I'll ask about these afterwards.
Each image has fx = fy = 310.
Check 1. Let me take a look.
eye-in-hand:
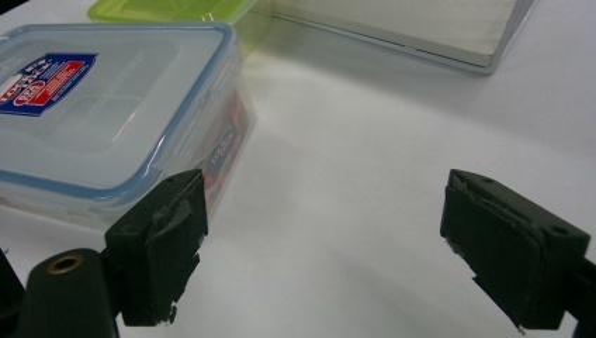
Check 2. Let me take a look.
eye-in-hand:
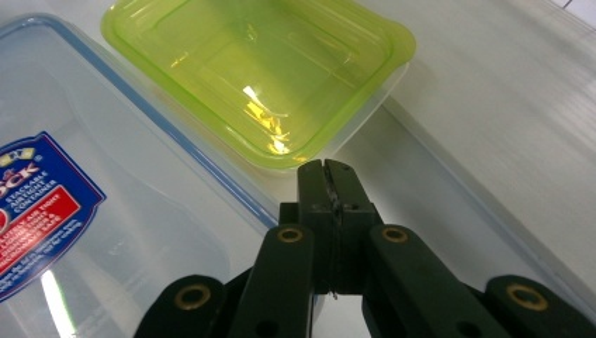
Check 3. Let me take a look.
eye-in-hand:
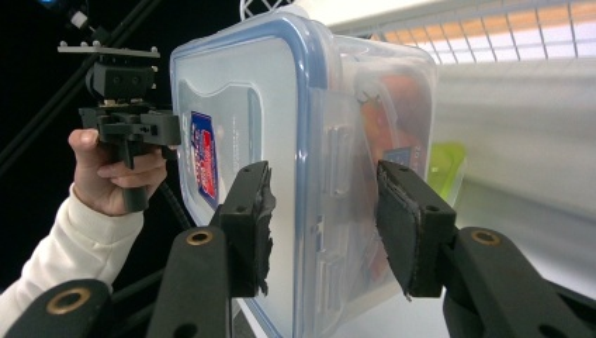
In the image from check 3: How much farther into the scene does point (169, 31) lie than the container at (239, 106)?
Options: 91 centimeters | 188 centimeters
91 centimeters
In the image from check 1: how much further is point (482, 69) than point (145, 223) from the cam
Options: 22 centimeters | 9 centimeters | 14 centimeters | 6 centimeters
14 centimeters
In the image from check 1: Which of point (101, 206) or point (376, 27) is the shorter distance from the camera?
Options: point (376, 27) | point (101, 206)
point (101, 206)
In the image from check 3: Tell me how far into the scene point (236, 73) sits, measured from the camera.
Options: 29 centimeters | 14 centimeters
14 centimeters
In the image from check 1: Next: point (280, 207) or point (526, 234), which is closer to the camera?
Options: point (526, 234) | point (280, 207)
point (526, 234)
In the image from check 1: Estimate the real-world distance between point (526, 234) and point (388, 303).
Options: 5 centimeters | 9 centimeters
9 centimeters
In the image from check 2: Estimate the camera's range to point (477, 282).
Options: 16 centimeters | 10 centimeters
16 centimeters
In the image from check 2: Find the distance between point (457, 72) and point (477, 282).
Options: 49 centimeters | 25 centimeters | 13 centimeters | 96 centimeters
13 centimeters
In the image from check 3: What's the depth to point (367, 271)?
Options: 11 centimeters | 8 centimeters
11 centimeters
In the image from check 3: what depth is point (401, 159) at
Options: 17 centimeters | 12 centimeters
12 centimeters
